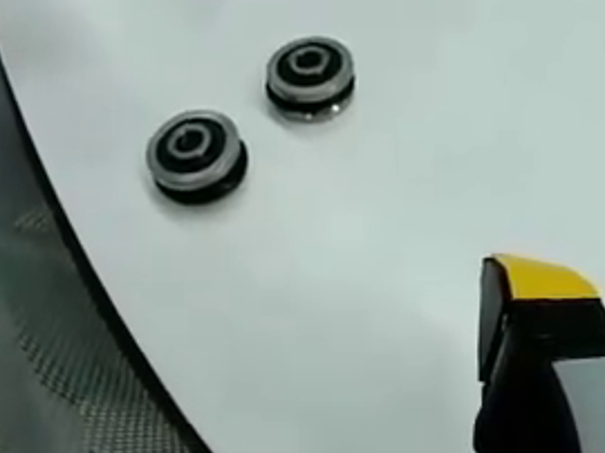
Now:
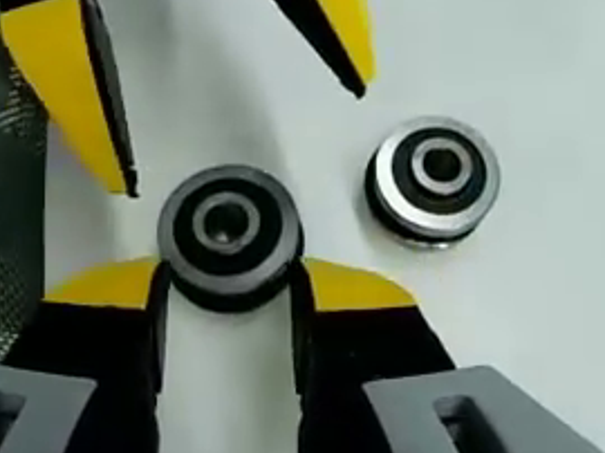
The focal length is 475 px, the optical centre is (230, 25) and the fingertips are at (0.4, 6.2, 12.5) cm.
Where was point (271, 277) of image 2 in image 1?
[230, 159]
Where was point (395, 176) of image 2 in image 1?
[282, 77]
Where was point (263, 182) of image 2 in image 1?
[203, 114]
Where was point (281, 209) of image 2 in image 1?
[222, 124]
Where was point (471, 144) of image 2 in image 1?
[324, 45]
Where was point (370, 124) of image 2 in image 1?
[259, 68]
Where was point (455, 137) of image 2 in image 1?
[313, 45]
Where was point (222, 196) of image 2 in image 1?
[183, 128]
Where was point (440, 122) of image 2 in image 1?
[301, 42]
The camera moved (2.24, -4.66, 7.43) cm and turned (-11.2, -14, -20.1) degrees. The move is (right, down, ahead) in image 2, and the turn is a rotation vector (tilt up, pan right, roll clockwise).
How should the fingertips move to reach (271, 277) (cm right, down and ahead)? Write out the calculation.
Same point in image 1: (230, 159)
Lens distortion: too large to triangulate
Depth by eye ≈ 11.7 cm
Right of the camera ≈ 1.1 cm
Down from the camera ≈ 6.9 cm
From the fingertips = (right, down, depth) − fingertips = (1.1, 6.9, 11.7) − (0.4, 6.2, 12.5) = (0.7, 0.7, -0.8) cm
Between the fingers? yes
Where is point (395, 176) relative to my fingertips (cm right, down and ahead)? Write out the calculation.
Same point in image 1: (282, 77)
Lens distortion: large, but it mostly cancels out here
With the camera's turn undone = (282, 77) rotated by (11.2, 14, 20.1) degrees = (396, 22)
Parallax in y = 22 − 176 = -154 px
Pixels from centre = 22 − 25 = -3 px
Depth = (focal length × move down − pixels from centre × move ahead) / parallax = (475 × (-4.66) − (-3) × 7.43) / (-154) = (-2213.5 − (-22.29)) / (-154) = -2191.21 / (-154) = 14.2 cm
Right of the camera ≈ 5.4 cm
Down from the camera ≈ 4.9 cm
From the fingertips = (right, down, depth) − fingertips = (5.4, 4.9, 14.2) − (0.4, 6.2, 12.5) = (5.0, -1.3, 1.7) cm
Between the fingers? no
